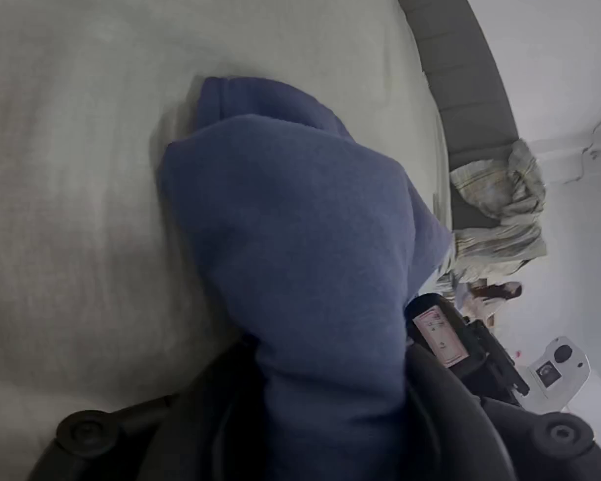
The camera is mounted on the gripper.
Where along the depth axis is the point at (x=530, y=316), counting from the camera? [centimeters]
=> The distance from the camera to the point at (x=530, y=316) is 317.9 centimeters.
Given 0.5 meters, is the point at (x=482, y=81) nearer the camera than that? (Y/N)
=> N
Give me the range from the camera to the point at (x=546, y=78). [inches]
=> The estimated depth of the point at (x=546, y=78) from the camera is 57.8 inches.
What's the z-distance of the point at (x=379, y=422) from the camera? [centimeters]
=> In this image, the depth of the point at (x=379, y=422) is roughly 6.6 centimeters.
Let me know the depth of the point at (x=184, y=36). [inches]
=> Relative to the camera, the point at (x=184, y=36) sits at a depth of 2.7 inches.
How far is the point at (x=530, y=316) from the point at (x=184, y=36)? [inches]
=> Straight-line distance, the point at (x=530, y=316) to the point at (x=184, y=36): 189.2 inches.
